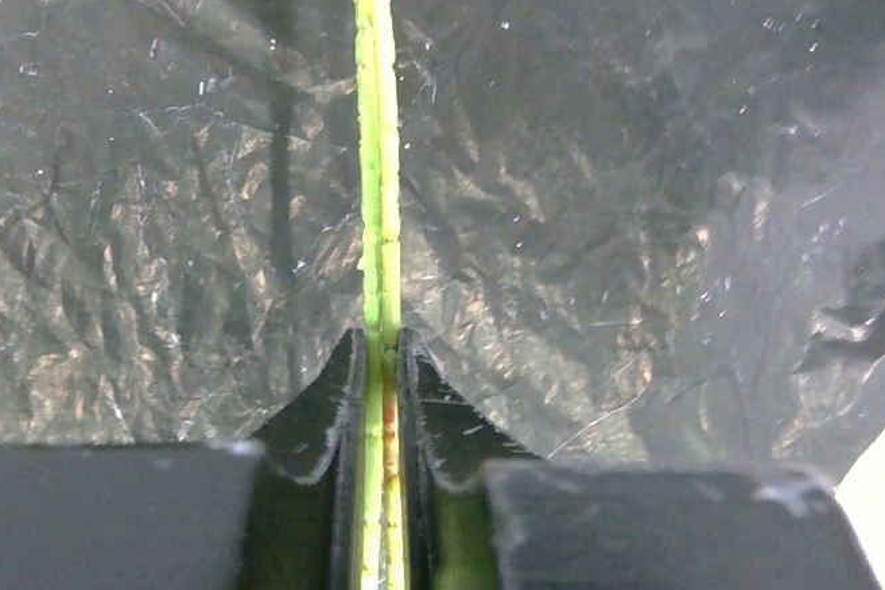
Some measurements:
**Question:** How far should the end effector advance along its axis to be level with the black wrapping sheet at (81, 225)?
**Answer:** 3.0 centimeters.

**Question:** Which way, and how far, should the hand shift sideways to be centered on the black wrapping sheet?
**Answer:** Left by 8.3 centimeters.

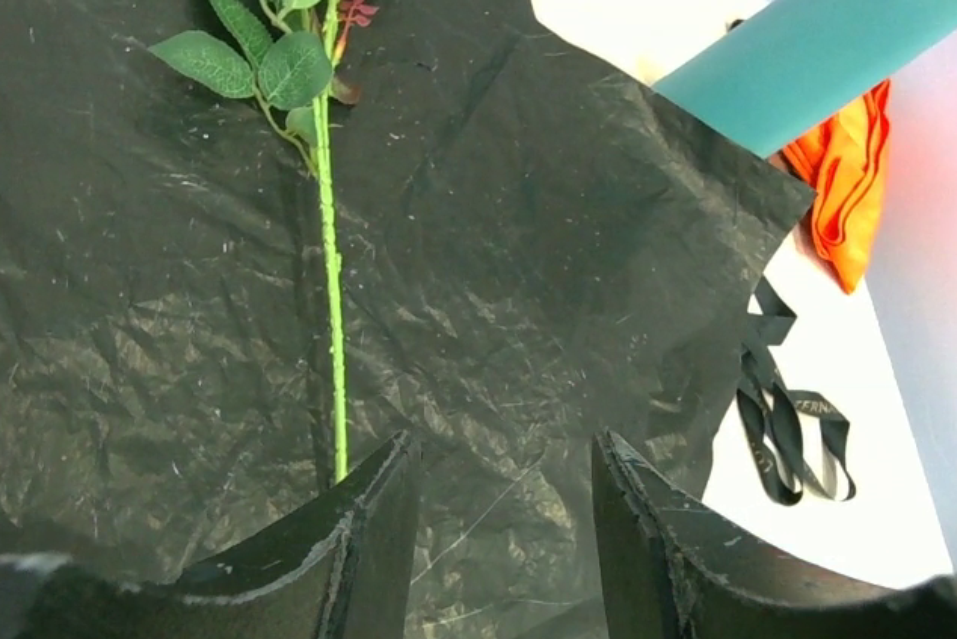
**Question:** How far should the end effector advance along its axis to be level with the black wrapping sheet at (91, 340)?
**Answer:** 8.1 centimeters.

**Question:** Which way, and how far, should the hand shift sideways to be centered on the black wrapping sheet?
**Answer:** Left by 15.5 centimeters.

